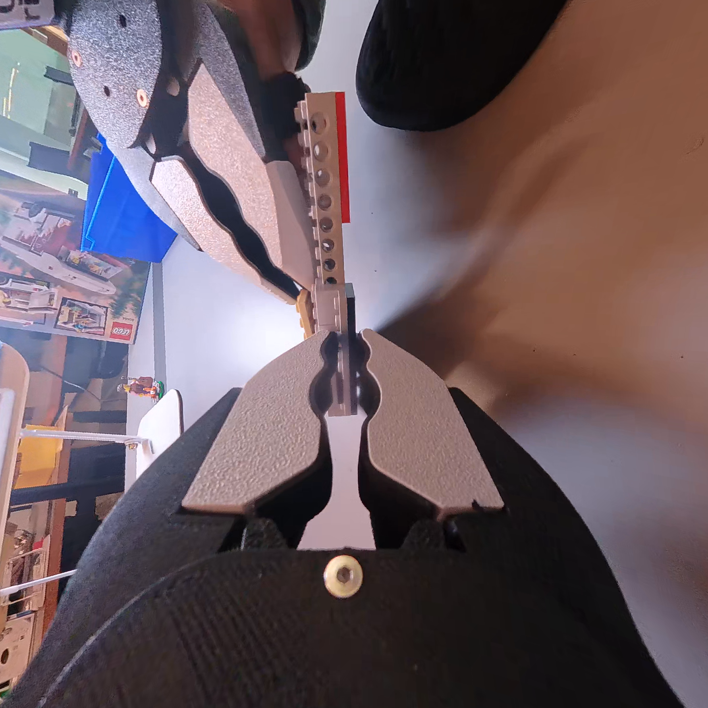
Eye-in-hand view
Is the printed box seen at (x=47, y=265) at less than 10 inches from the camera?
No.
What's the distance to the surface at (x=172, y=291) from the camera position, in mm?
Looks like 476 millimeters.
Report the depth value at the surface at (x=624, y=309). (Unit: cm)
Looks like 12.4 centimeters.
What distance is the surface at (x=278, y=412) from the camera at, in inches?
3.4 inches.
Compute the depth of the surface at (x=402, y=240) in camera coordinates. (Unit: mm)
Roughly 198 millimeters from the viewpoint.
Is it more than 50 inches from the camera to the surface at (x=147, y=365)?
No.
